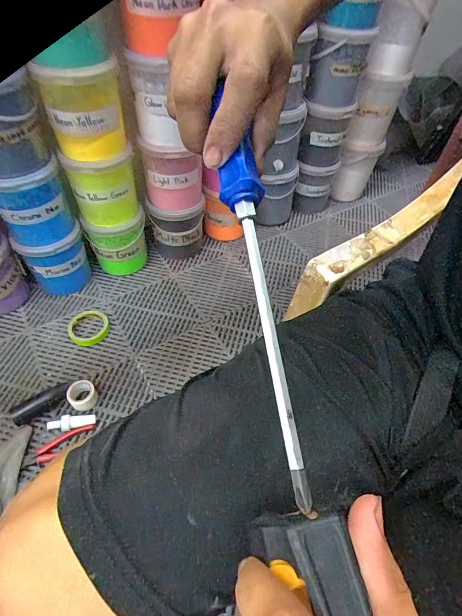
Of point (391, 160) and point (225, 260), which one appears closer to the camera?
point (225, 260)

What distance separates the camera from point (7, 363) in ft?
2.680

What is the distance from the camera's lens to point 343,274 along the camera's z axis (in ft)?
1.300

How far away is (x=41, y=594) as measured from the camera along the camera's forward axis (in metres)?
0.162

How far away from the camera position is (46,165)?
2.404ft

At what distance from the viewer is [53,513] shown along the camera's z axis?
0.178 m

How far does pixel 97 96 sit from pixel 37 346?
578 millimetres

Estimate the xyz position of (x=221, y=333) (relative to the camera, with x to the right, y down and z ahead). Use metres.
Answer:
(-0.023, 0.063, 0.887)

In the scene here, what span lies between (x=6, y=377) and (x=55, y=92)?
2.009 feet

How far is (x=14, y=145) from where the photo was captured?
67.9 centimetres

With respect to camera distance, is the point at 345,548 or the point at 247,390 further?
the point at 247,390

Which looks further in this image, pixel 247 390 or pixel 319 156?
pixel 319 156

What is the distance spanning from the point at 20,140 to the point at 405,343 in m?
0.757

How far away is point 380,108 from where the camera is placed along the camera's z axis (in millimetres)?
1025

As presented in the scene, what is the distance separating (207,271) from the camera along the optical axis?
1.031m

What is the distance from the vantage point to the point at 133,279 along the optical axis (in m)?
1.005

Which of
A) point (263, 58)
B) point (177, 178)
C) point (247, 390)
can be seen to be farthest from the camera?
point (177, 178)

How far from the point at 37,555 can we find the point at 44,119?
29.49 inches

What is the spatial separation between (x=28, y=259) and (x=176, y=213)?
381 mm

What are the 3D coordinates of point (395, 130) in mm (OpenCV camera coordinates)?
(606, -652, 1297)

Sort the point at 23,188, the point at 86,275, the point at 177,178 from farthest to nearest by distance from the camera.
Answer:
the point at 86,275, the point at 177,178, the point at 23,188

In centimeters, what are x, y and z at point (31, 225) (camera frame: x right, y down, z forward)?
(-45.2, -18.7, 79.9)

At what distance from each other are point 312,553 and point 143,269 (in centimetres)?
94.9
